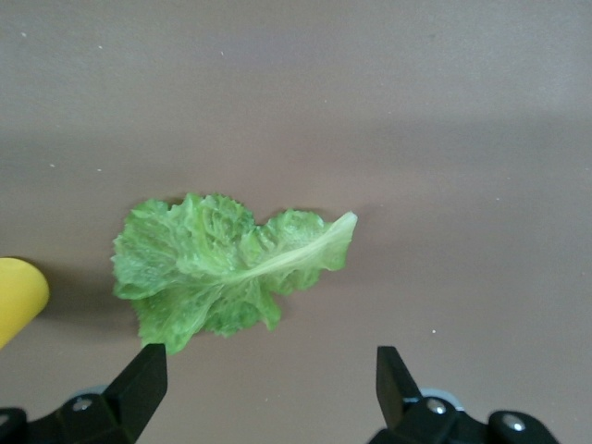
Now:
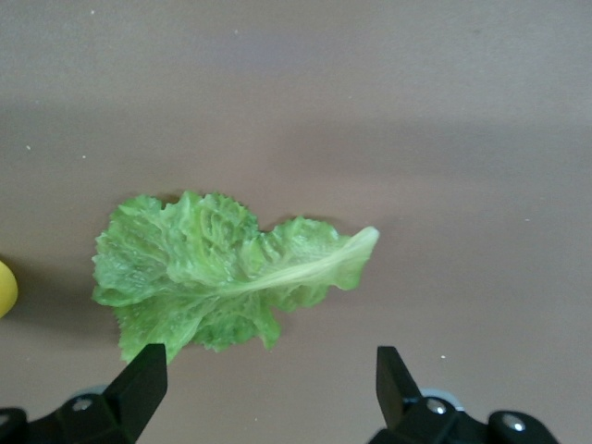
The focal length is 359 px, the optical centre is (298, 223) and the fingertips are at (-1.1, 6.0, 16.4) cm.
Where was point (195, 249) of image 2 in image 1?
[200, 243]
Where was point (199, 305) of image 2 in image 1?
[206, 293]
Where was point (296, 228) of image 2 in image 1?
[287, 219]
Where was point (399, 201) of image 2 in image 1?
[377, 189]
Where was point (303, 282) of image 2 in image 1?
[296, 266]
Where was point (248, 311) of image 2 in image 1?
[250, 295]
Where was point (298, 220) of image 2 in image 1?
[288, 212]
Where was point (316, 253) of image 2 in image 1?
[305, 240]
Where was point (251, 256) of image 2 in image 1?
[249, 246]
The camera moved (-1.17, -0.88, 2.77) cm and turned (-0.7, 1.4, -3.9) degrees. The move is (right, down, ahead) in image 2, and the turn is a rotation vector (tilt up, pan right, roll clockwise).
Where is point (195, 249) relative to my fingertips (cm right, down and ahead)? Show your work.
Match in image 1: (200, 243)
Lens distortion: small
Without the rotation = (200, 243) rotated by (0.7, -1.4, 3.9) degrees = (190, 232)
Shift in y = 232 - 249 = -17 px
Pixels from centre = 232 - 223 = 9 px
Depth = (focal length * move down - pixels from centre * move ahead) / shift = (359 * (-0.88) - 9 * 2.77) / (-17) = (-315.92 - 24.93) / (-17) = -340.85 / (-17) = 20.1 cm
Right of the camera = (x - centre x) * depth / focal length = (195 - 298) * 20.1 / 359 = -5.8 cm
Down from the camera = (y - centre y) * depth / focal length = (249 - 223) * 20.1 / 359 = 1.5 cm
From the fingertips = (right, down, depth) - fingertips = (-5.8, 1.5, 20.1) - (-1.1, 6.0, 16.4) = (-4.7, -4.5, 3.7) cm
Between the fingers? no
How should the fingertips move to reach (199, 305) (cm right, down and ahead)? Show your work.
Match in image 1: (206, 293)
Lens distortion: small
Without the rotation = (206, 293) rotated by (0.7, -1.4, 3.9) degrees = (192, 282)
Shift in y = 282 - 305 = -23 px
Pixels from centre = 282 - 223 = 59 px
Depth = (focal length * move down - pixels from centre * move ahead) / shift = (359 * (-0.88) - 59 * 2.77) / (-23) = (-315.92 - 163.43) / (-23) = -479.35 / (-23) = 20.8 cm
Right of the camera = (x - centre x) * depth / focal length = (199 - 298) * 20.8 / 359 = -5.7 cm
Down from the camera = (y - centre y) * depth / focal length = (305 - 223) * 20.8 / 359 = 4.8 cm
From the fingertips = (right, down, depth) - fingertips = (-5.7, 4.8, 20.8) - (-1.1, 6.0, 16.4) = (-4.6, -1.2, 4.4) cm
Between the fingers? no
